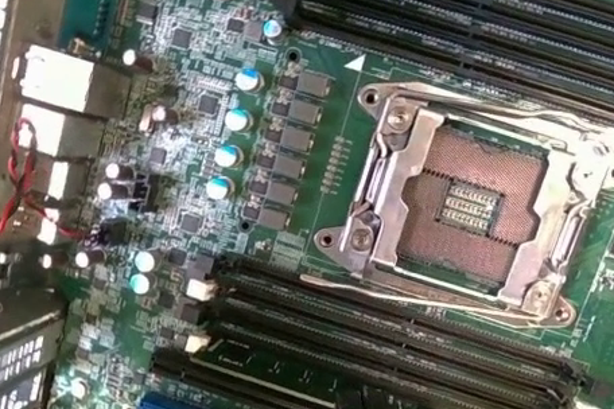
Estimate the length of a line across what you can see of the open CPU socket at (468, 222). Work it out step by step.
True size ≈ 7.6 cm
Edges: (443, 305), (503, 108)
Apparent size = sqrt((503 - 443)^2 + (305 - 108)^2) = 206 px
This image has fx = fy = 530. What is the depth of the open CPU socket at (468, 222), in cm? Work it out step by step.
Distance from the camera = focal length * true size / apparent size = 530 * 7.6 / 206 = 19.6 cm
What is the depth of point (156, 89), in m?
0.205
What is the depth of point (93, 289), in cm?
22.0
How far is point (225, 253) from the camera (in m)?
0.210
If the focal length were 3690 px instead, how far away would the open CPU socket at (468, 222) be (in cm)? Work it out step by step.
Distance from the camera = focal length * true size / apparent size = 3690 * 7.6 / 206 = 136.1 cm
